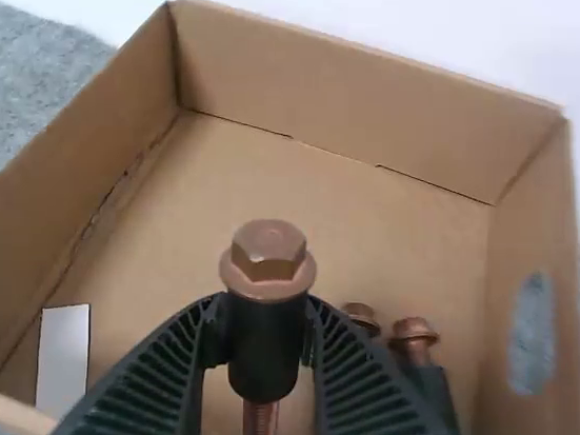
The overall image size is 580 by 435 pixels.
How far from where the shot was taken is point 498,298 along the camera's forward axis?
0.217m

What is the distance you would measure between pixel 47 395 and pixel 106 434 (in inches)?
4.75

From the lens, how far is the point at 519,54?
212 millimetres

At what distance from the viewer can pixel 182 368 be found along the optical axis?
3.87 inches

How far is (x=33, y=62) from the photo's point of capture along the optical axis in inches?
11.38

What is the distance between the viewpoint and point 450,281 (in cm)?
23.4

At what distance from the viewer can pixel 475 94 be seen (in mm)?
216

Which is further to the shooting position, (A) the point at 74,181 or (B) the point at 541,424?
(A) the point at 74,181

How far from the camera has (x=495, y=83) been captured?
0.743 feet

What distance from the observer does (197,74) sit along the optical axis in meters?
0.252

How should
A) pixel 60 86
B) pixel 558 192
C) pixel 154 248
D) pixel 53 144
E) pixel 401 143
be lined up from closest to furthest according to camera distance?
pixel 53 144 → pixel 558 192 → pixel 154 248 → pixel 401 143 → pixel 60 86

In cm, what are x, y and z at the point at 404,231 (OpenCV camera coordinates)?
(6.0, 0.7, 24.8)

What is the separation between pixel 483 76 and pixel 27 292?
0.219 meters

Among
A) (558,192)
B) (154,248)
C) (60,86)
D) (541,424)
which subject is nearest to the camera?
(541,424)

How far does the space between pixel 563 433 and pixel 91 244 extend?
0.637ft

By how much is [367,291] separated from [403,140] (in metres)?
0.081

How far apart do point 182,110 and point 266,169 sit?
0.196 feet

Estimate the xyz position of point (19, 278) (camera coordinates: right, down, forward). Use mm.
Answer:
(-100, 23, 176)

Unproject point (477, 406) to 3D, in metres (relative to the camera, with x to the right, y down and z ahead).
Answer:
(0.078, 0.078, 0.197)

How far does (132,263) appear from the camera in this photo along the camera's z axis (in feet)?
0.708

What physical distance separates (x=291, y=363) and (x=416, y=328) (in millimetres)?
93

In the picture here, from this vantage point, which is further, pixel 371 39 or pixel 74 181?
pixel 371 39

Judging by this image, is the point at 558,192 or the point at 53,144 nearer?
the point at 53,144
